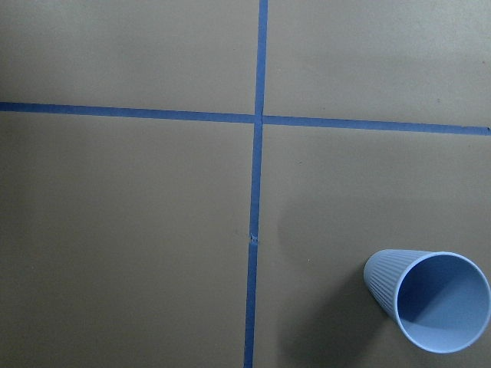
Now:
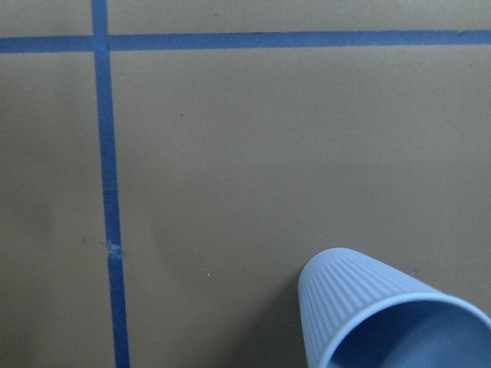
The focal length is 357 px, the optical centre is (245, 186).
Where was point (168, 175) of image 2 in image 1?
[289, 197]
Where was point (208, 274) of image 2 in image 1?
[308, 260]
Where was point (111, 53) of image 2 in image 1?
[263, 125]
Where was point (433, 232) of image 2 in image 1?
[447, 244]
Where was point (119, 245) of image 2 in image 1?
[256, 237]
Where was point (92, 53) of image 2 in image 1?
[253, 124]
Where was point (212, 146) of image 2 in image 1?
[316, 181]
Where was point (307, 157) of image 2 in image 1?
[372, 192]
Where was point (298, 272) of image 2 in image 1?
[363, 263]
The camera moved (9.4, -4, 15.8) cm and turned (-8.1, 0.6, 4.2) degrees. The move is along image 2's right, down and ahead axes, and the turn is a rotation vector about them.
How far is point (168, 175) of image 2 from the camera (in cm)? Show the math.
Match in image 1: (289, 197)
Lens distortion: small
Corrected for the turn = (289, 197) rotated by (8.1, -0.6, -4.2) degrees = (284, 143)
Disparity in x = 284 - 168 = 116 px
Pixels from centre = 284 - 245 = 39 px
Depth = (focal length · move right - pixels from centre · move ahead) / disparity = (357 · 9.4 - 39 · 15.8) / 116 = (3355.8 - 616.2) / 116 = 2739.6 / 116 = 23.6 cm
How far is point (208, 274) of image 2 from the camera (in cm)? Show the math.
Match in image 1: (308, 260)
Lens distortion: small
Corrected for the turn = (308, 260) rotated by (8.1, -0.6, -4.2) degrees = (306, 204)
Disparity in x = 306 - 208 = 98 px
Pixels from centre = 306 - 245 = 61 px
Depth = (focal length · move right - pixels from centre · move ahead) / disparity = (357 · 9.4 - 61 · 15.8) / 98 = (3355.8 - 963.8) / 98 = 2392 / 98 = 24.4 cm
